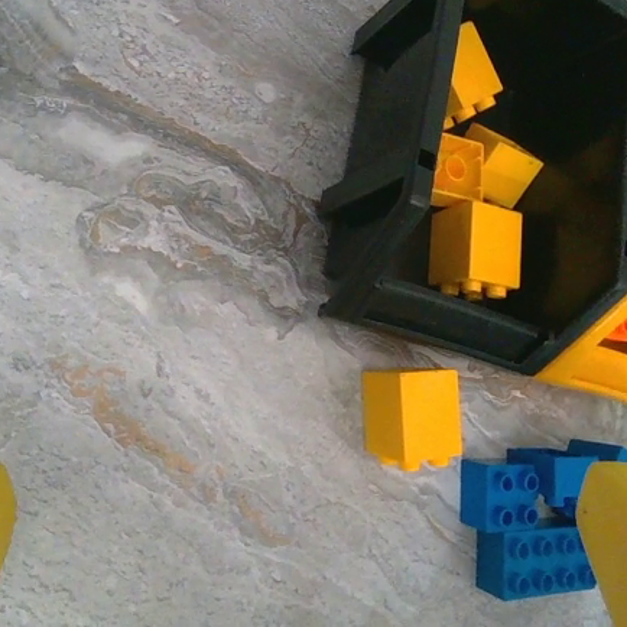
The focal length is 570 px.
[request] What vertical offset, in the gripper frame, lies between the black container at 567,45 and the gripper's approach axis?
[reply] 2.2 inches up
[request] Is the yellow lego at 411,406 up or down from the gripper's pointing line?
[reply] down
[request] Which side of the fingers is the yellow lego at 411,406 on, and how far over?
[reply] 2.0 inches right
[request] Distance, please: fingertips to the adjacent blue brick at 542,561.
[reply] 9.7 inches
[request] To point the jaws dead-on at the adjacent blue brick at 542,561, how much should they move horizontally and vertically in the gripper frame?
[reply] 4.9 inches right, 6.9 inches down
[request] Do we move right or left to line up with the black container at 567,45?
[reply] right
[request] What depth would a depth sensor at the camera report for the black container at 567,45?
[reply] 11.4 inches
